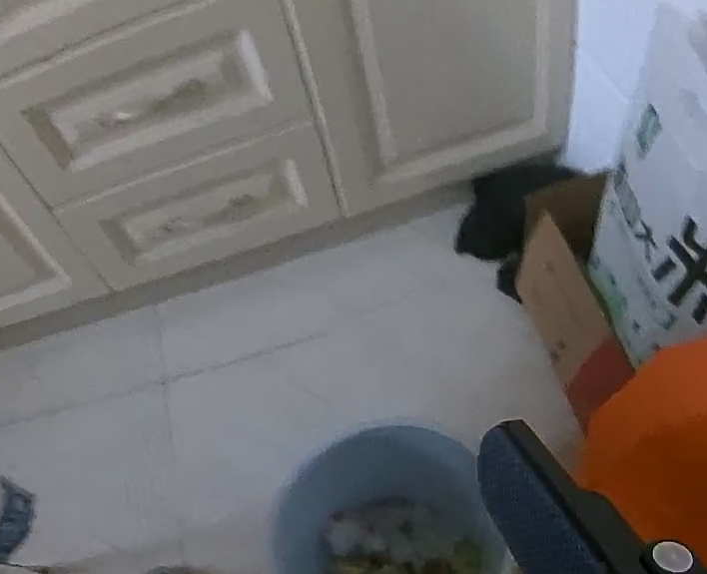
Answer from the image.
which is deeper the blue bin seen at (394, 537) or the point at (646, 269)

The blue bin seen at (394, 537), I'd say.

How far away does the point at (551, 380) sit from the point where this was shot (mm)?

904mm, roughly.

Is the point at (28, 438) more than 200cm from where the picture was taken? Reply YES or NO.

NO.

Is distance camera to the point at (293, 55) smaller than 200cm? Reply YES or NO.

YES.

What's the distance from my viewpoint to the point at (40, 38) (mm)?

About 605mm from the camera.

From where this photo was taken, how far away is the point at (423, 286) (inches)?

Approximately 40.5in.

